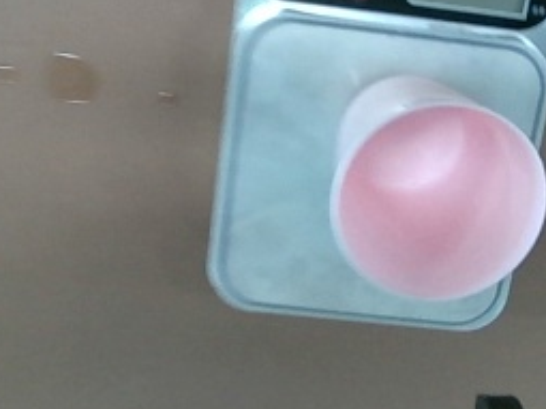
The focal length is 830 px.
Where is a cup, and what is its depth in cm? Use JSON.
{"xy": [440, 198], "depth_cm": 36.3}
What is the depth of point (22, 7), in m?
0.392
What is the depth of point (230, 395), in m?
0.455
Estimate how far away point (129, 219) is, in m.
0.424
